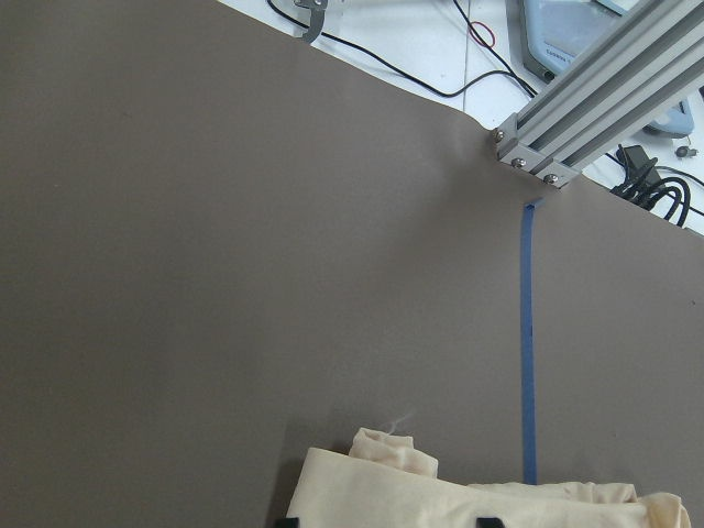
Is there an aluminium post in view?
Yes
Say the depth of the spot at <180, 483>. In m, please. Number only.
0.224
